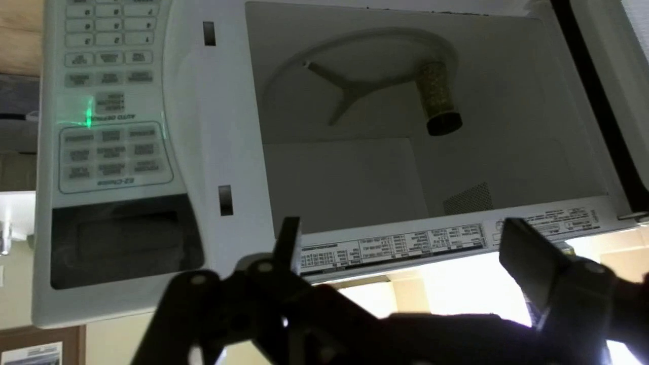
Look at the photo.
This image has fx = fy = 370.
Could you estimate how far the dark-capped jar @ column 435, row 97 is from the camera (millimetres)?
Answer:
483 mm.
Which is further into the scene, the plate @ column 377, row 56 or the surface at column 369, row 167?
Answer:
The surface at column 369, row 167.
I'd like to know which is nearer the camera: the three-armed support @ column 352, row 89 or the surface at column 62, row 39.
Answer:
The surface at column 62, row 39.
